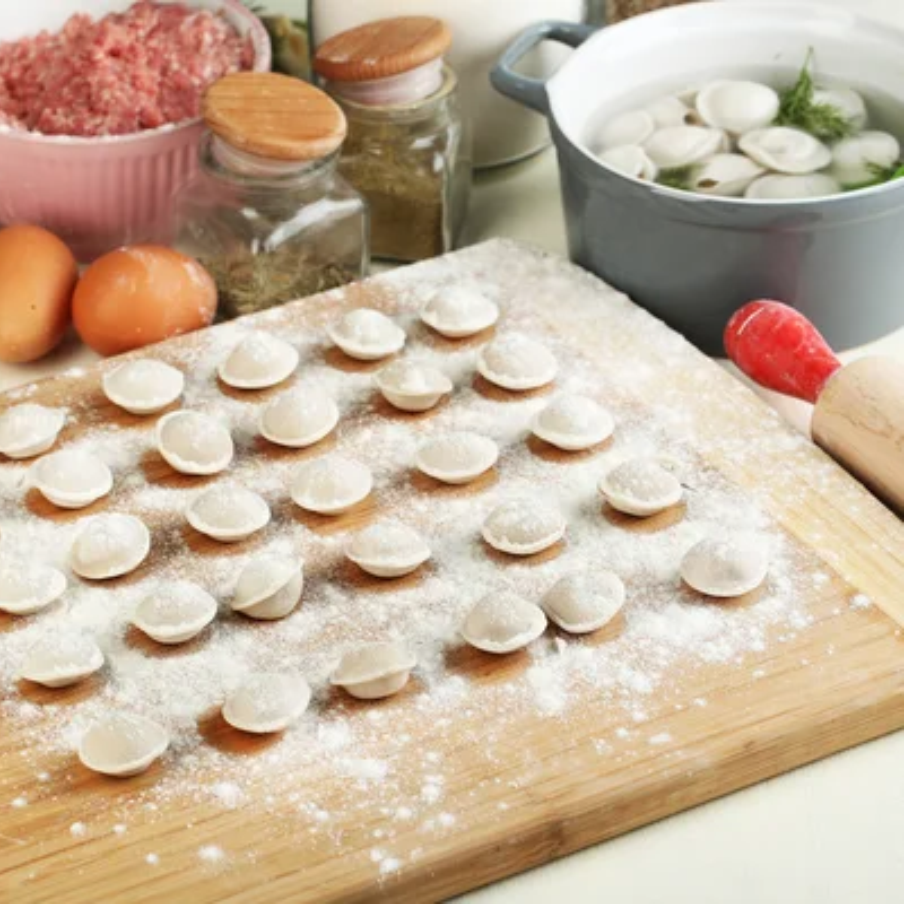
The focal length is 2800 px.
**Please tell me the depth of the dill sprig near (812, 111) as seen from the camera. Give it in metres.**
1.112m

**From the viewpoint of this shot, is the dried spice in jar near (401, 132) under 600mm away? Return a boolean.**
False

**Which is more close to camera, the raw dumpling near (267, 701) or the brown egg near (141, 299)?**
The raw dumpling

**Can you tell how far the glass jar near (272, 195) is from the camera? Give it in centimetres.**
109.2cm

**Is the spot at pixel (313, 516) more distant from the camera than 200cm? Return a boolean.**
False

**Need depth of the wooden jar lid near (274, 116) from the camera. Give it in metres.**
1.076m

